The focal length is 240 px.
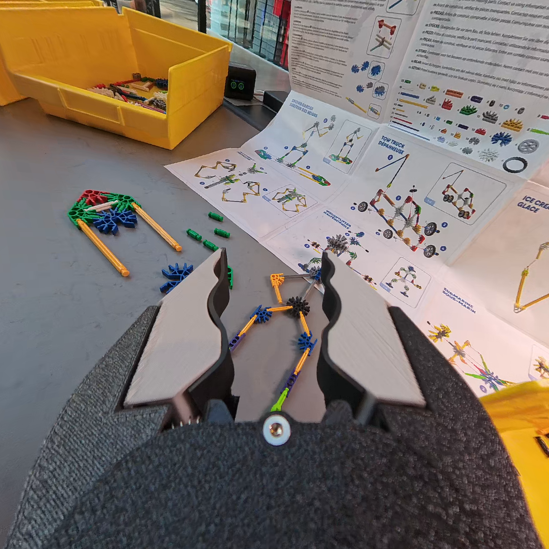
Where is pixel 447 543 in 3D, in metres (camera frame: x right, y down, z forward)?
(0.028, 0.043, 0.037)

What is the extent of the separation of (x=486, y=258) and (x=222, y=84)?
55.5 centimetres

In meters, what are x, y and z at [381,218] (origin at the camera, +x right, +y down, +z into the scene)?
(0.159, -0.083, 0.353)

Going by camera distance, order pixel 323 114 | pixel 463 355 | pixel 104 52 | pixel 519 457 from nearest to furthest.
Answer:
pixel 519 457 → pixel 463 355 → pixel 323 114 → pixel 104 52

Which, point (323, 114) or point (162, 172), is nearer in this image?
point (162, 172)

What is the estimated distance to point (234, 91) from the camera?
56.9 centimetres

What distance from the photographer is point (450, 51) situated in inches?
10.21

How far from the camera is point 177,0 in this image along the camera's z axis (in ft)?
14.489

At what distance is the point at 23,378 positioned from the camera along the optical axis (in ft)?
0.500

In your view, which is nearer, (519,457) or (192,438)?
(192,438)

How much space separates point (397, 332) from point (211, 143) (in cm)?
43.3

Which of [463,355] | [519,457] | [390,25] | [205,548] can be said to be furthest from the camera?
[390,25]

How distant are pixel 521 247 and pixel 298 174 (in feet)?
0.996

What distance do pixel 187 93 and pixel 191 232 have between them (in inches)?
9.36

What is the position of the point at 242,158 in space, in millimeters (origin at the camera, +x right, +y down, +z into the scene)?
(-53, -190, 395)

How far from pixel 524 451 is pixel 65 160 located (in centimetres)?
54.9

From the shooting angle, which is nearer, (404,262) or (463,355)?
(463,355)

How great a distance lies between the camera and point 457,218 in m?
0.301

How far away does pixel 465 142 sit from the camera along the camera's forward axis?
0.922 feet

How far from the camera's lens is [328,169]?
39.1cm

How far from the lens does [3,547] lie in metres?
0.107

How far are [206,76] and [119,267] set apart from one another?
0.369 metres

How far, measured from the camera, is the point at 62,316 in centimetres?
18.1
